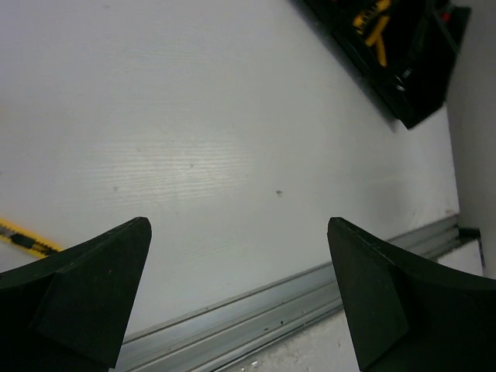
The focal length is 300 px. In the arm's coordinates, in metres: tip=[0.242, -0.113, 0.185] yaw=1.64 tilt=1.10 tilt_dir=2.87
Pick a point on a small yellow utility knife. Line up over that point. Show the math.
Small yellow utility knife: pixel (25, 239)
Where the gripper would land: (141, 224)
Offset right in the image ≈ -0.096 m
Offset up in the image ≈ -0.012 m
Image right, in the arm's axes = (cos(yaw), sin(yaw)) = (cos(1.64), sin(1.64)) = (-0.069, 0.998)
Image up, in the arm's axes = (-sin(yaw), cos(yaw)) = (-0.998, -0.069)
Move = offset right × image right + offset up × image up = -0.096 × (-0.069, 0.998) + (-0.012) × (-0.998, -0.069) = (0.019, -0.095) m
Goal = tip + move = (0.242, -0.113) + (0.019, -0.095) = (0.261, -0.208) m
Distance to move = √(0.019² + (-0.095)²) = 0.097 m
Already lined up (within 0.02 m)? 0.097 ≥ 0.02, so no
